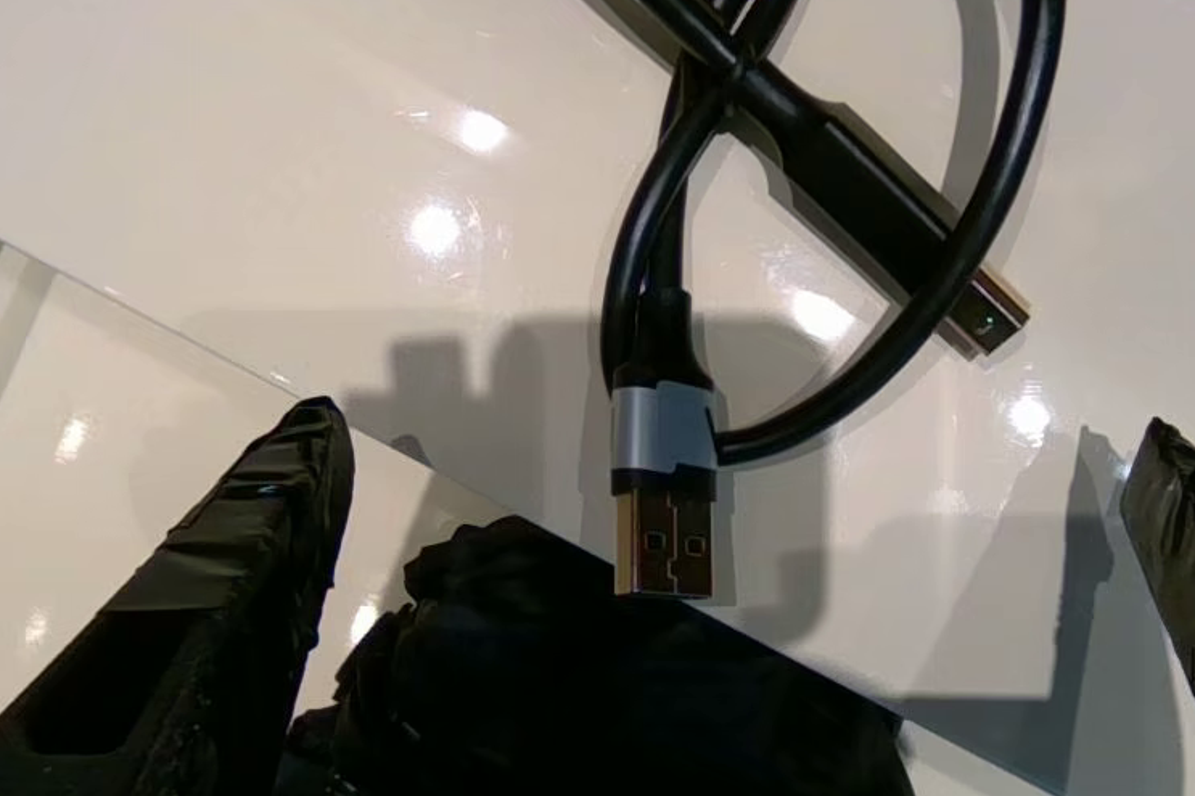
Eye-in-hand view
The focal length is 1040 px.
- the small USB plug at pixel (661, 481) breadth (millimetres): 12
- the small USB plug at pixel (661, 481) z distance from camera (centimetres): 12
